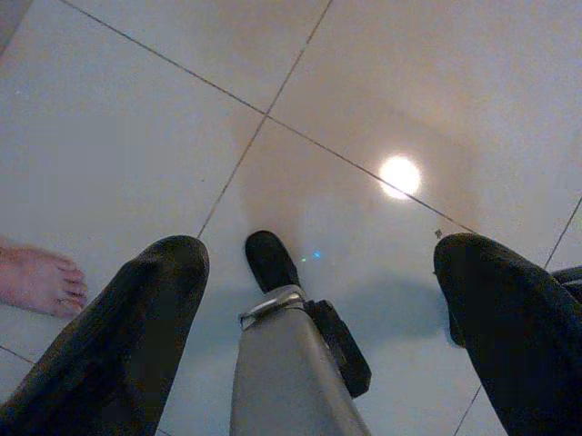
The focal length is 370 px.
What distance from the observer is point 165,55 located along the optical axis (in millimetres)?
643

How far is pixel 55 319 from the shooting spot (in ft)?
2.103

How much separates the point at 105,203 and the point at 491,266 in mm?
685

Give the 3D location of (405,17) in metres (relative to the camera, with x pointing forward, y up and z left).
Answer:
(0.647, 0.351, -0.195)

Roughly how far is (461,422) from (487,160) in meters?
0.484

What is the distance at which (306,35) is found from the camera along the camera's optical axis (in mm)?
645

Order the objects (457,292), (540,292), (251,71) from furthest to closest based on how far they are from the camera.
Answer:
(251,71)
(457,292)
(540,292)

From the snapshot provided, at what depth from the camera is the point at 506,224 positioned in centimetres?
66.9

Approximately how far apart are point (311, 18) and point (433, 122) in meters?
0.281

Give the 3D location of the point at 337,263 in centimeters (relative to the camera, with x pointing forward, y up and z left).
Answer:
(65.9, -8.3, -7.7)

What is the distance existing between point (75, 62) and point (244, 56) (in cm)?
29.5

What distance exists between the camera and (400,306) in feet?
2.196

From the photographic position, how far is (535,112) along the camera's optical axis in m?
0.660

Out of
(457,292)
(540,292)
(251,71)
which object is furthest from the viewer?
(251,71)

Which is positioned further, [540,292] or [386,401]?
[386,401]

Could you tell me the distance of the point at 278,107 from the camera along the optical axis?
649 mm

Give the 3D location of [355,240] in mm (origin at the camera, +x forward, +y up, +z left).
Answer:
(660, -41, -108)

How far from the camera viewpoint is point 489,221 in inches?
26.29

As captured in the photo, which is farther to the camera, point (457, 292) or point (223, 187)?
point (223, 187)

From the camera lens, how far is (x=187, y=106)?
2.123 ft

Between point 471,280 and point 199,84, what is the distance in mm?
644

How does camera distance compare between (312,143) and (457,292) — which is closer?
(457,292)

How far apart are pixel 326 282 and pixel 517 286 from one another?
597mm
